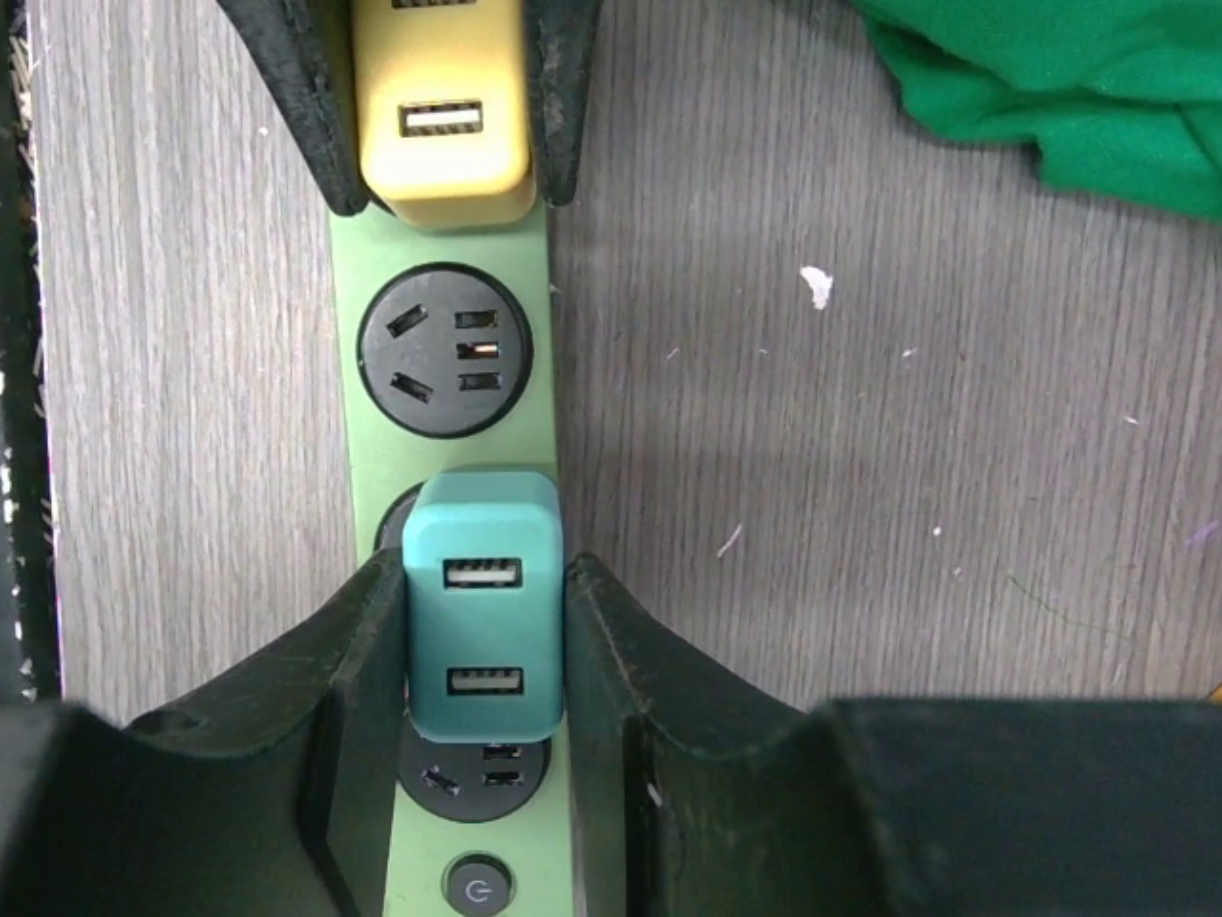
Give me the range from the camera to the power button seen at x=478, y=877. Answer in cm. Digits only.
18.8
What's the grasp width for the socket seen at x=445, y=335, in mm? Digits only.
35
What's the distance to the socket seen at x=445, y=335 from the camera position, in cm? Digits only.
16.7
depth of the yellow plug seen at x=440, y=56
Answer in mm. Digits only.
118
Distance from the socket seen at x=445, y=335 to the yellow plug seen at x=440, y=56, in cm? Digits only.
5.9
